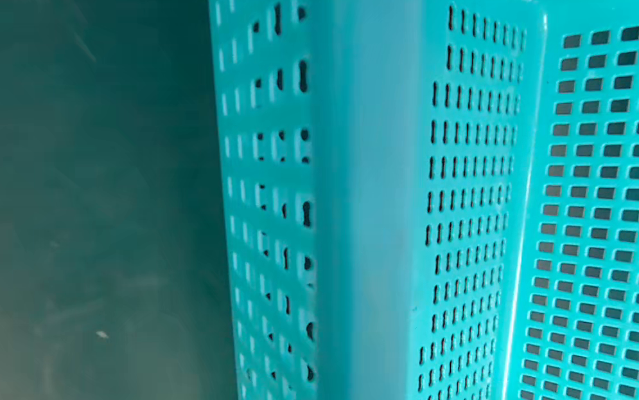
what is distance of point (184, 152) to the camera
16.2 cm

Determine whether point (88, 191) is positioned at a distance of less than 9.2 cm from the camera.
Nope

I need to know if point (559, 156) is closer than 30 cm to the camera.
Yep

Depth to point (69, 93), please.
14.4 cm

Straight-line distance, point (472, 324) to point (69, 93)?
20.3 cm

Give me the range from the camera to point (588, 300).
21.9 cm

